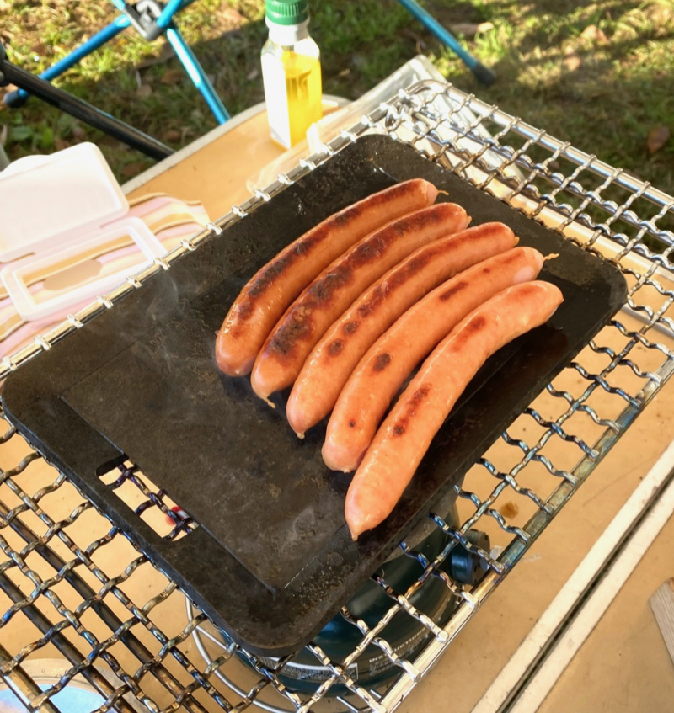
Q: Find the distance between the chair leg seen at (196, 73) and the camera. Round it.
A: approximately 1.4 m
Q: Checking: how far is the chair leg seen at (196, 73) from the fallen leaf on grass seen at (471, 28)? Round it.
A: approximately 0.6 m
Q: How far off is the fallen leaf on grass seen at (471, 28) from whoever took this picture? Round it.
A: approximately 1.9 m
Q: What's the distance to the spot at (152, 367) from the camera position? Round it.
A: approximately 0.9 m
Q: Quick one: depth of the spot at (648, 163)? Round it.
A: approximately 1.7 m
